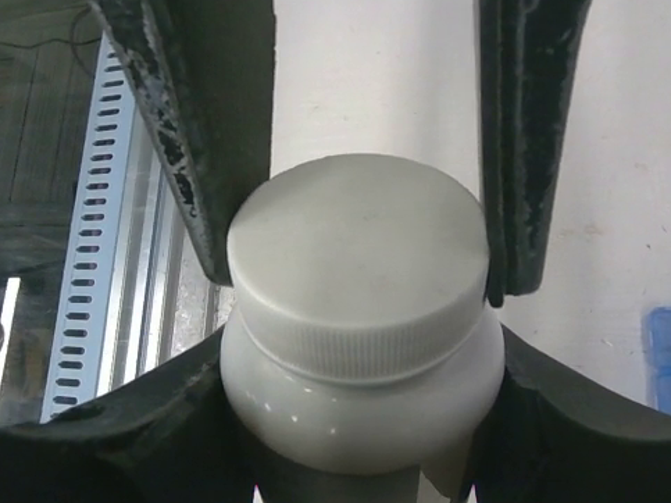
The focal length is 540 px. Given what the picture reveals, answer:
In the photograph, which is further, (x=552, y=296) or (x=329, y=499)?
(x=552, y=296)

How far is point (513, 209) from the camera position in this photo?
70 millimetres

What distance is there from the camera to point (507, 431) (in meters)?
0.09

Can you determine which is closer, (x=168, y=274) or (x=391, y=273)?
(x=391, y=273)

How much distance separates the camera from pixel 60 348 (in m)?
0.36

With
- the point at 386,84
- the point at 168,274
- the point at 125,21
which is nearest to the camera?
the point at 125,21

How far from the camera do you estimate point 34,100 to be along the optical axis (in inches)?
45.09

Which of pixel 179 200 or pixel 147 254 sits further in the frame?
pixel 147 254

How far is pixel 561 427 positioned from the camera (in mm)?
66

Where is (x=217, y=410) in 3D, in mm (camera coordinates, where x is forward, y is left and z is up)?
(92, 20, -27)

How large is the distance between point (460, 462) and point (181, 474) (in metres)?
0.05

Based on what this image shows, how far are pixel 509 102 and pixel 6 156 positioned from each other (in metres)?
1.27

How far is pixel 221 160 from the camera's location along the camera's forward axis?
0.263 feet

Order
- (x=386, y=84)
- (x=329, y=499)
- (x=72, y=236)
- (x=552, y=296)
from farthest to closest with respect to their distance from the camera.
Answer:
(x=72, y=236) > (x=386, y=84) > (x=552, y=296) > (x=329, y=499)

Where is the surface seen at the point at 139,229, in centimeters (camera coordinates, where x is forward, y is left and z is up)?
(35.9, 12.6, 1.4)

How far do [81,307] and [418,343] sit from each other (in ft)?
1.11

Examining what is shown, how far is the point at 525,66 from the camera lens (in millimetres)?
59

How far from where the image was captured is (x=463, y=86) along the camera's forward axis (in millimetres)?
310

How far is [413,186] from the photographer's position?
8.5 centimetres

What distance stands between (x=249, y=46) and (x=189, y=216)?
31 mm

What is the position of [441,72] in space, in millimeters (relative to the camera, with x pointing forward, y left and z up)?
(315, -63, 106)

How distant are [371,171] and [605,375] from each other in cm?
22.3

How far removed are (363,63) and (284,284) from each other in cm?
28.7
